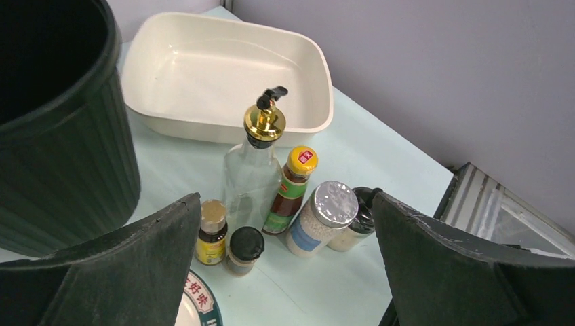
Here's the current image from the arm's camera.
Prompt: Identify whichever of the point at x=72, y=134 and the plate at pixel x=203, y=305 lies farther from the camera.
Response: The plate at pixel x=203, y=305 is further.

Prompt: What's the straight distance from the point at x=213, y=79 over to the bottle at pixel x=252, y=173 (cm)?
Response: Around 39.5 cm.

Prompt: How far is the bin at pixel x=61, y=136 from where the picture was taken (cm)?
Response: 21.5 cm from the camera.

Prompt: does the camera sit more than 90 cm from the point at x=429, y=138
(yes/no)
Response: No.

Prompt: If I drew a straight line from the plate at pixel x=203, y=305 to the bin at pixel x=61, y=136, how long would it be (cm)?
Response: About 26.5 cm.

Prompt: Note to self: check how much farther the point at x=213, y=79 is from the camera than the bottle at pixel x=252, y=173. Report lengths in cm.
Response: Depth difference is 32.6 cm.

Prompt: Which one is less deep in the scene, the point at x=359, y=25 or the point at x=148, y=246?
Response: The point at x=148, y=246, I think.

